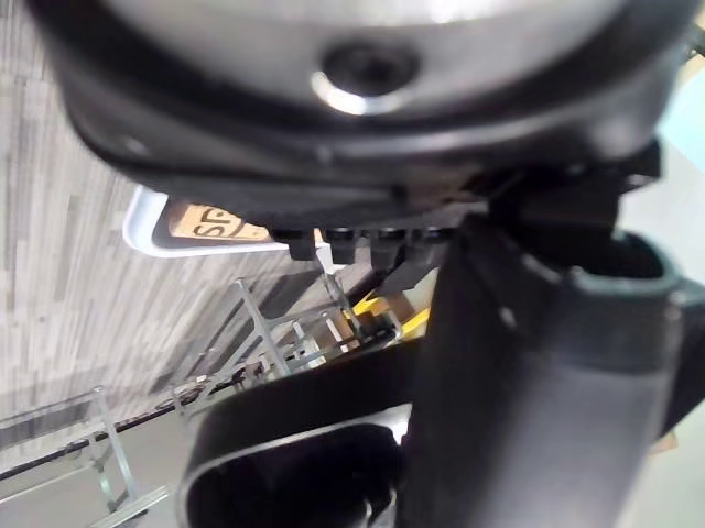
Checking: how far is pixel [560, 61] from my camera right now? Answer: 40 millimeters.
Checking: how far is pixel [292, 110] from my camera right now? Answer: 44 millimeters.
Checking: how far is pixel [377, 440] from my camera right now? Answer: 150 millimeters.
